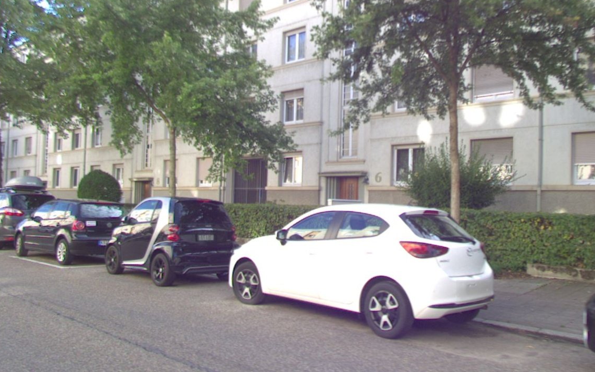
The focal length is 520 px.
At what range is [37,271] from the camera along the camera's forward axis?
1057cm

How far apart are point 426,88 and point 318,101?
1240cm

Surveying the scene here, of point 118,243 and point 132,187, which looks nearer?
point 118,243

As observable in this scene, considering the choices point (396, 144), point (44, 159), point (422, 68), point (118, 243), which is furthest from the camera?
point (44, 159)

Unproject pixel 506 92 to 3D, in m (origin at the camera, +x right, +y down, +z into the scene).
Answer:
(7.52, -3.28, 18.41)

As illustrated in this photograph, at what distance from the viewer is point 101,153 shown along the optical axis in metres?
40.0

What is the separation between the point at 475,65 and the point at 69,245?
10217mm

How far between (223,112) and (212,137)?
981 millimetres

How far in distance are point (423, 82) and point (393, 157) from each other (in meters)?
9.32

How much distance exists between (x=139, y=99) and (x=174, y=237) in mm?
10120

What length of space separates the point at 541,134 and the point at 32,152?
45.8 metres

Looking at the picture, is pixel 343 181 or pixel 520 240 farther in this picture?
pixel 343 181

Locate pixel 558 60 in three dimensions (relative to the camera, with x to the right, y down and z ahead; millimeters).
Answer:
(5491, -2565, 10686)

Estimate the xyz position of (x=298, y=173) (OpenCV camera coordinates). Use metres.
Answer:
(0.08, -0.60, 26.17)

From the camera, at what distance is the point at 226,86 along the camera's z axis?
1515 centimetres

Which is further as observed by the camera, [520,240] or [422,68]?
[422,68]

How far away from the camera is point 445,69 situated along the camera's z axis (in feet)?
38.2

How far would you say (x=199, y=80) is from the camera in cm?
1556

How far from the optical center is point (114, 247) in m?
10.4

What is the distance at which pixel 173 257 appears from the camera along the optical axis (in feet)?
29.1

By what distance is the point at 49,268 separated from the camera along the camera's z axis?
1106 cm

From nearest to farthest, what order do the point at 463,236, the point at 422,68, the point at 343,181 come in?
1. the point at 463,236
2. the point at 422,68
3. the point at 343,181

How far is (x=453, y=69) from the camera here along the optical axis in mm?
11327
